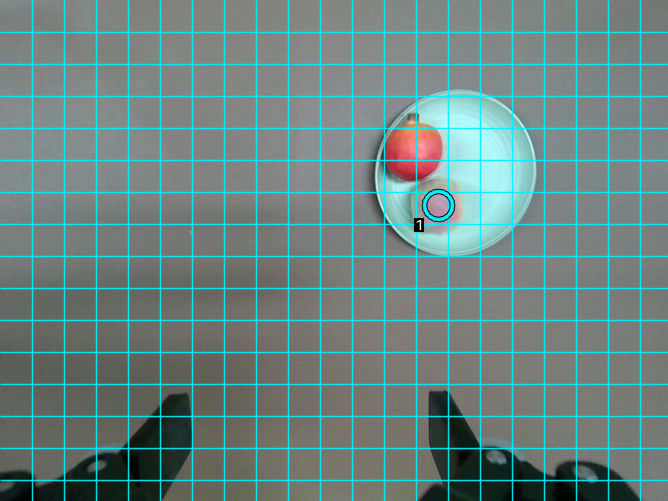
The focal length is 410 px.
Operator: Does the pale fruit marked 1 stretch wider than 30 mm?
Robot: yes
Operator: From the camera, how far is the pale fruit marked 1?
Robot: 541 mm from the camera.
